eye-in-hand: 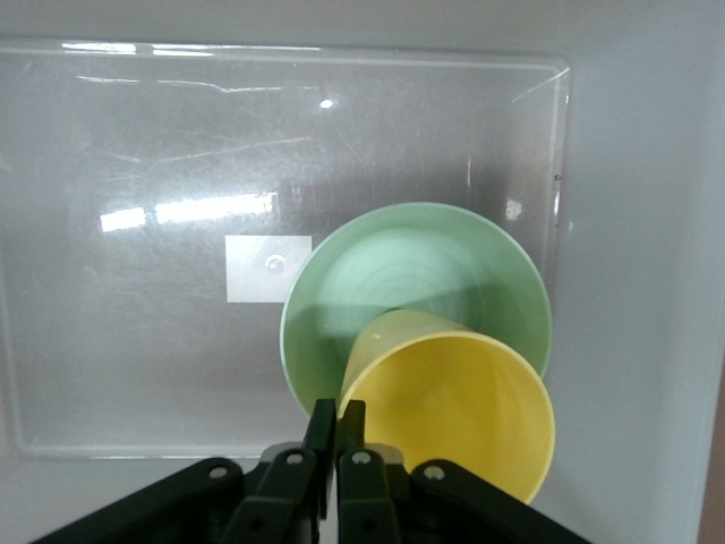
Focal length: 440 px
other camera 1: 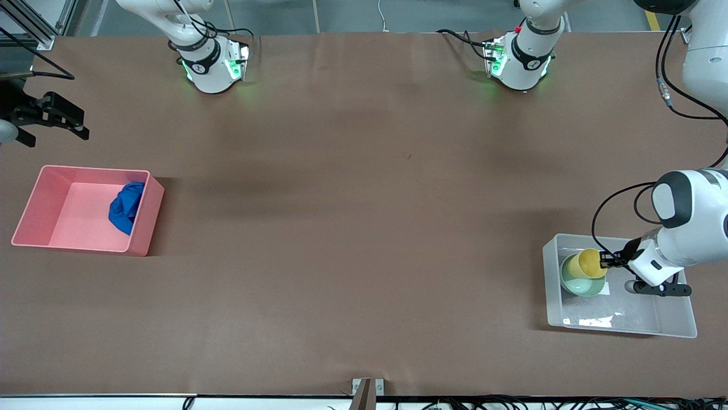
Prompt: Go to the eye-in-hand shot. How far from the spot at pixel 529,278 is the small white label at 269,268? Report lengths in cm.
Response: 12.9

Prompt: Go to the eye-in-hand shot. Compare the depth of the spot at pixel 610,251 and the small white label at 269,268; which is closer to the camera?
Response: spot at pixel 610,251

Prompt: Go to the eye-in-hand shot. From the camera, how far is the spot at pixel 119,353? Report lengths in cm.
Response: 23.5

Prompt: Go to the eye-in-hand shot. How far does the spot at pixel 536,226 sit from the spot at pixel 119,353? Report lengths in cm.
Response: 23.4

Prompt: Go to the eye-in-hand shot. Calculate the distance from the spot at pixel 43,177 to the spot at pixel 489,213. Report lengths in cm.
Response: 22.8

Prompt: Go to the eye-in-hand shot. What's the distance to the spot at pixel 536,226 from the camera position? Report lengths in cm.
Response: 23.4

